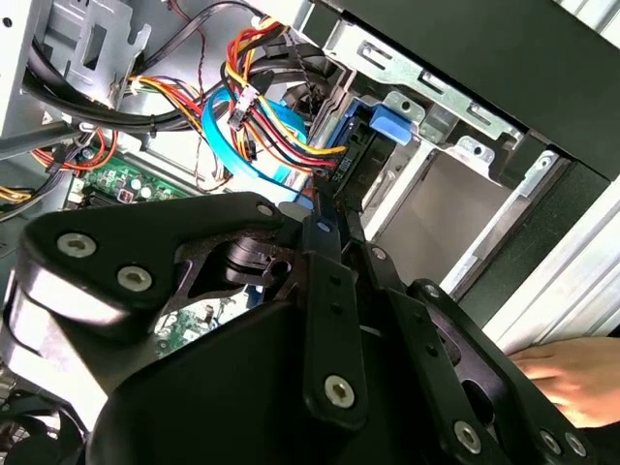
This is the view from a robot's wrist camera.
What's the straight distance from pixel (23, 317) over to pixel (187, 37)? I need it in centimetres. Roughly is fine. Leave out the unit.
=> 26
Along the viewing direction, how far away is pixel (220, 316)? I need it in centimetres. Roughly is fine. Leave out the unit.
=> 36
In this image, which is closer: pixel (187, 37) or pixel (383, 334)?
=> pixel (383, 334)
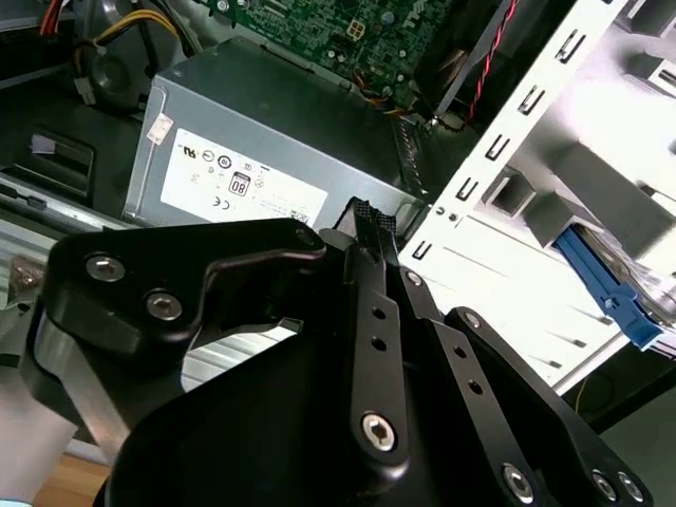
What's the straight distance from pixel (66, 82) over to pixel (109, 346)? I need it in centimetres. Roughly is fine. Leave out the unit.
=> 34
Along the viewing direction, how far away is pixel (100, 139)? I need it in centimetres. Roughly is fine. Leave out the unit.
=> 30
In this image, which is closer: pixel (446, 69) or pixel (66, 82)?
=> pixel (446, 69)
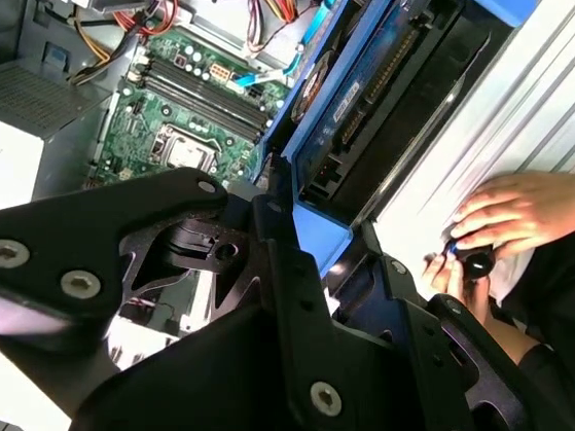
What's the straight distance from pixel (281, 280) over to pixel (544, 385)? I need it in centimetres. Roughly is fine. Leave out the unit.
=> 76
Along the viewing direction, how far away is pixel (327, 218)? I need it in centimetres. Roughly is fine. Leave out the unit.
=> 14
In this image, which is closer: pixel (398, 336) or pixel (359, 144)?
=> pixel (398, 336)
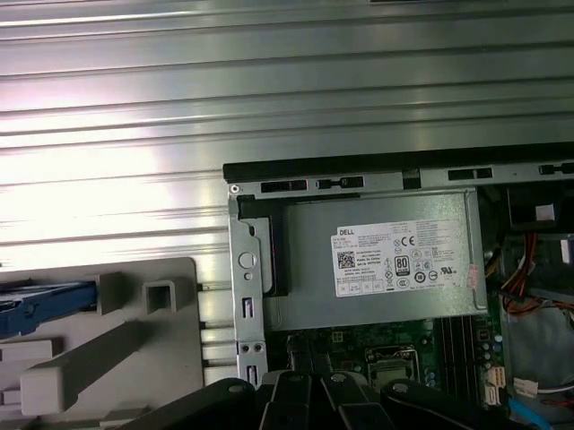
What's the straight distance from pixel (442, 384) over to pixel (200, 313)? I need it in centimetres. Roughly is fine. Leave out the unit.
=> 25
Along the viewing direction, how far away is pixel (141, 78)? I need it in centimetres. Roughly is fine. Leave out the unit.
=> 38
In this image, which is closer: pixel (200, 313) or pixel (362, 243)?
=> pixel (362, 243)
